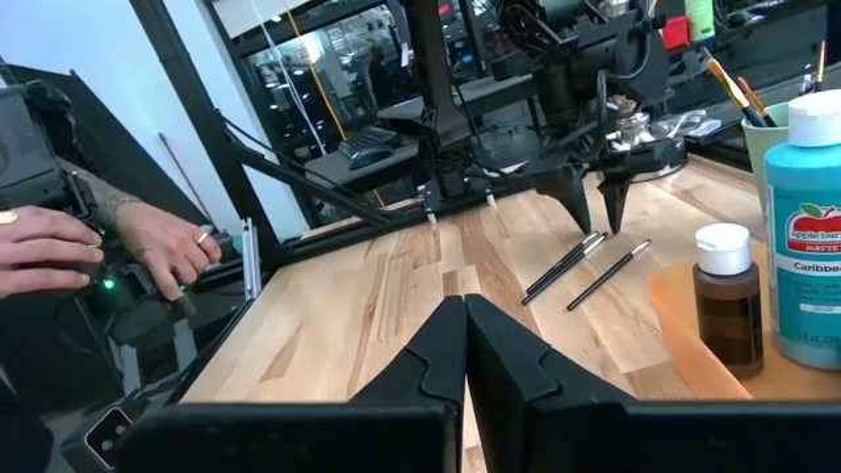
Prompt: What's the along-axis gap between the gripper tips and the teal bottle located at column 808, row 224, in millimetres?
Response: 118 mm forward.

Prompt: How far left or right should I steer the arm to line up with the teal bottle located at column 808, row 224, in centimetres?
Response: Roughly 19.1 cm right for the teal bottle located at column 808, row 224.

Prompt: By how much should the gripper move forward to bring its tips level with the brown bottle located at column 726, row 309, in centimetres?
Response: Approx. 12.5 cm.

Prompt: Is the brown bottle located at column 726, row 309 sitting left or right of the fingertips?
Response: Right!

